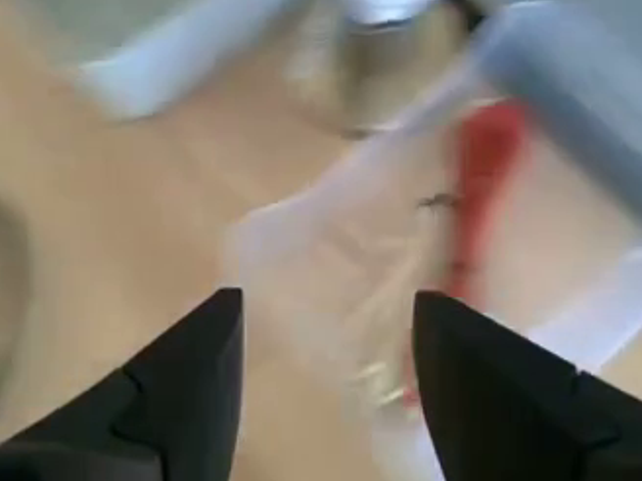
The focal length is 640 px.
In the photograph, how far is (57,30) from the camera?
14.58 inches

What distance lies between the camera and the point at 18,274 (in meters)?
0.34

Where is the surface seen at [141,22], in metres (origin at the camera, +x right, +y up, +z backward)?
(-0.109, 0.132, -0.373)

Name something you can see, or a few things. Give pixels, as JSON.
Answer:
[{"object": "clear bin", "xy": [633, 133]}, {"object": "red cable", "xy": [484, 180]}]

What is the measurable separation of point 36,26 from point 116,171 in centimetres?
10.9

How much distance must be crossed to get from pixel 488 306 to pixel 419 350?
25.2cm

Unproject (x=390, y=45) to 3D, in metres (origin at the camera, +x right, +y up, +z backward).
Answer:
(0.035, 0.099, -0.323)

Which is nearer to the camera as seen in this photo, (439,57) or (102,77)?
(102,77)

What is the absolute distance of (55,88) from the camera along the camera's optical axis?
1.199 feet

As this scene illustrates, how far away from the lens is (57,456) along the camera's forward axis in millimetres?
36

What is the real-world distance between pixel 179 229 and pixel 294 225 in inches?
2.52

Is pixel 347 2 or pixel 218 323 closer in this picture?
pixel 218 323

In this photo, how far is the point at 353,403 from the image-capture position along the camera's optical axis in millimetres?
332

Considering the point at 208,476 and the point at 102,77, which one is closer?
the point at 208,476

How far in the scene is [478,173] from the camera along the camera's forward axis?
1.123 ft

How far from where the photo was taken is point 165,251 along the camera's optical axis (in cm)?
34.6

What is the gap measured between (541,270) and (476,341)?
11.11 inches

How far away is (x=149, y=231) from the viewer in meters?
0.35
